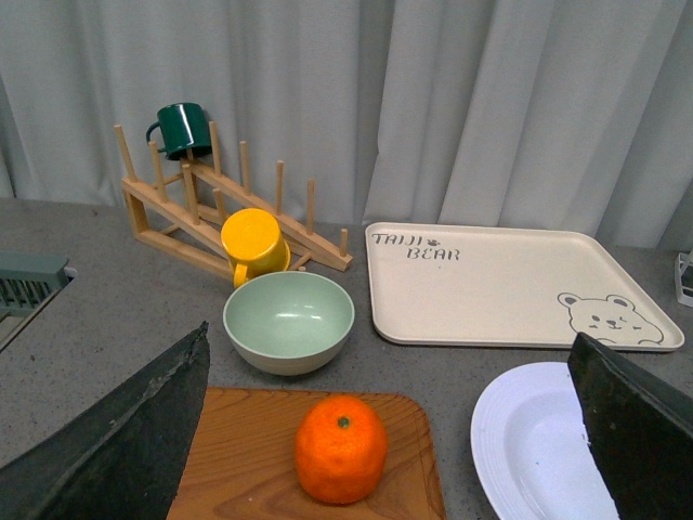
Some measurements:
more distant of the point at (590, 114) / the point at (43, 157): The point at (43, 157).
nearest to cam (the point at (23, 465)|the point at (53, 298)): The point at (23, 465).
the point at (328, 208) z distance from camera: 29 inches.
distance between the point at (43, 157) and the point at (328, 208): 19 inches.
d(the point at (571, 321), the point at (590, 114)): 12 inches.
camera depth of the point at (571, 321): 22 inches.
